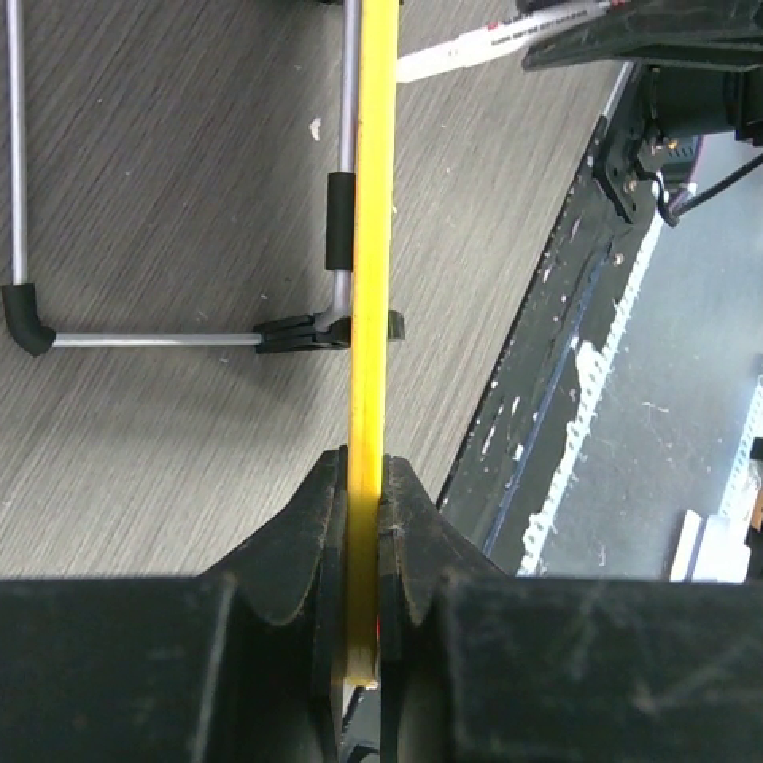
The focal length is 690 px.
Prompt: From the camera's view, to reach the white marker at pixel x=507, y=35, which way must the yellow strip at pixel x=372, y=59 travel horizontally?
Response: right

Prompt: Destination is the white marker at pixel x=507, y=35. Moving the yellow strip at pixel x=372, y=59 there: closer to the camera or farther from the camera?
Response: farther

